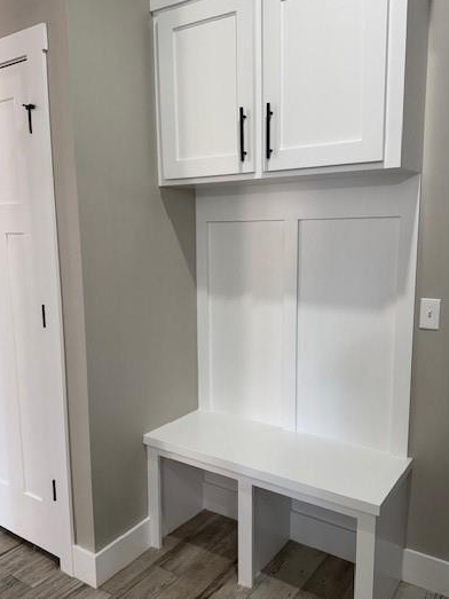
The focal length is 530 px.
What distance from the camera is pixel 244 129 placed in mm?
1962

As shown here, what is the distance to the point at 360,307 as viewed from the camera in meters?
2.10

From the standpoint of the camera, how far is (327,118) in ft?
5.87

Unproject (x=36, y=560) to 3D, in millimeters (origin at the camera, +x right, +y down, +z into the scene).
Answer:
(-819, 1135, 2274)

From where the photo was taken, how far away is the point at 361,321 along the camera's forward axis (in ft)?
6.92

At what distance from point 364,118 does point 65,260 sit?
115 centimetres

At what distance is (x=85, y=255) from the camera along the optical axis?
75.6 inches

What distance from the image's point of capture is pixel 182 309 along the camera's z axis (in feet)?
8.05

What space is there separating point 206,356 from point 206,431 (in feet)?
1.22

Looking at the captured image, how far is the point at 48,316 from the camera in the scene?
203cm

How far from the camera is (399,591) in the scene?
6.83 ft

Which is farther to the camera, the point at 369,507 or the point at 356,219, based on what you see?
the point at 356,219

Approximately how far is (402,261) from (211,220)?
34.9 inches

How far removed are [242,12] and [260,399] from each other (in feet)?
5.19

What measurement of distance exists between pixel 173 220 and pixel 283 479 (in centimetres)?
118

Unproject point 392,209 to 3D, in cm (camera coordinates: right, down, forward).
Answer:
(62, -34, 198)

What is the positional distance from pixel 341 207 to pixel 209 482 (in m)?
1.52

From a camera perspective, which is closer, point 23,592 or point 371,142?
point 371,142

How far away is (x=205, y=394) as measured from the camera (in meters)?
2.60

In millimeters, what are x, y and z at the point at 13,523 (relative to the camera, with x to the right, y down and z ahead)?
(-966, 1026, 2389)
